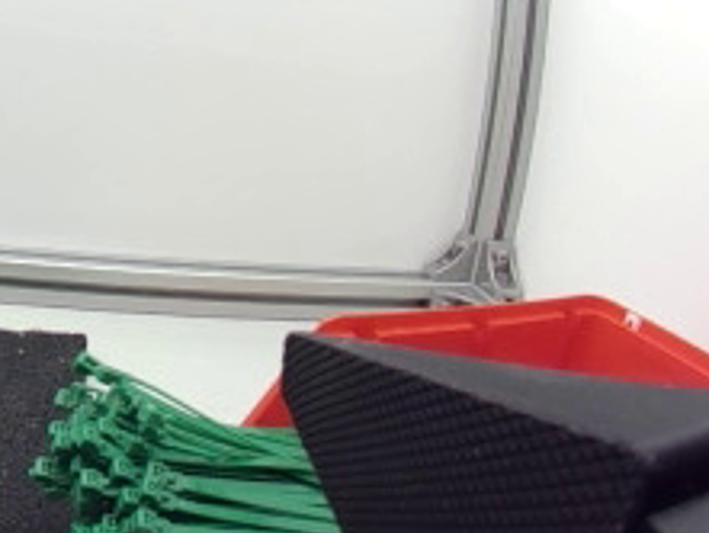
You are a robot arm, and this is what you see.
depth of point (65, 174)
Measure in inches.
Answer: 22.9 in
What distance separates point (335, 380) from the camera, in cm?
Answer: 10.5 cm
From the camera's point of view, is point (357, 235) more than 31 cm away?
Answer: yes
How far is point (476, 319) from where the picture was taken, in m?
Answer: 0.371 m
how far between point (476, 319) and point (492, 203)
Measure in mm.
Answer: 339 mm
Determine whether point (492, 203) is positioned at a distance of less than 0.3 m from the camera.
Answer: no
